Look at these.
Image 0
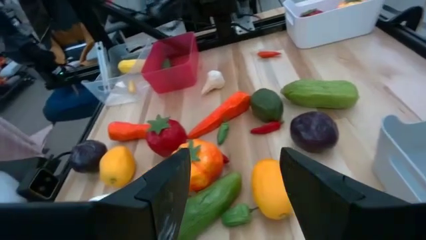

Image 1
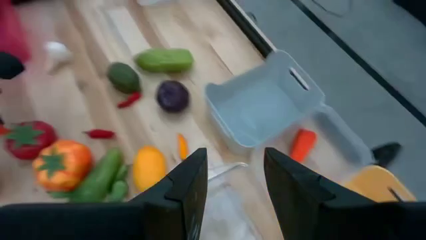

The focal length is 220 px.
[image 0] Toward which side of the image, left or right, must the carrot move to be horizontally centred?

right

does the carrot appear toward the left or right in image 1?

right

